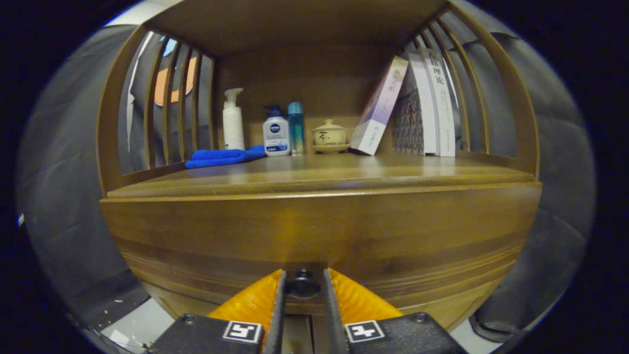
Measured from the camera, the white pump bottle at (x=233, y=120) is 39.9 cm away.
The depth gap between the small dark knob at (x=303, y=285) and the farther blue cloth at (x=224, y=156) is 22.7 cm.
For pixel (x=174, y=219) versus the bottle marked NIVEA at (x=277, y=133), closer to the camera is pixel (x=174, y=219).
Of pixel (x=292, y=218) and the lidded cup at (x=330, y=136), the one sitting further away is the lidded cup at (x=330, y=136).
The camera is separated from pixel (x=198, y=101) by 37.6 cm.
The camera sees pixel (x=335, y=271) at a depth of 12.8 cm.
